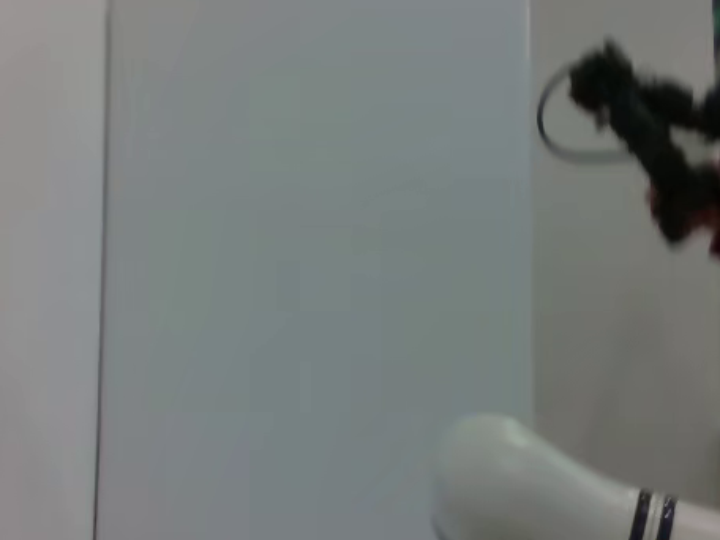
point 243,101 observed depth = 905 millimetres.
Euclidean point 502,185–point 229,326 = 280 millimetres.
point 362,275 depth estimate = 876 millimetres.
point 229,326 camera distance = 885 millimetres.
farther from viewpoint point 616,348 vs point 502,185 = Point 616,348.
